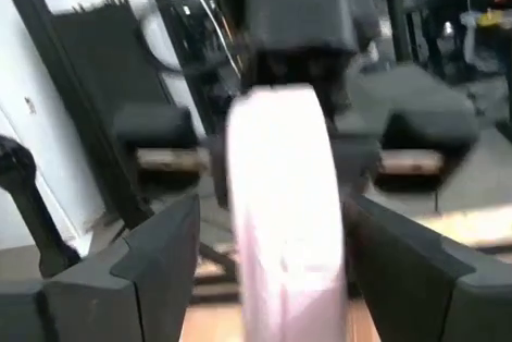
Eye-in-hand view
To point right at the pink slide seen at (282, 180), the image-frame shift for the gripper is up.
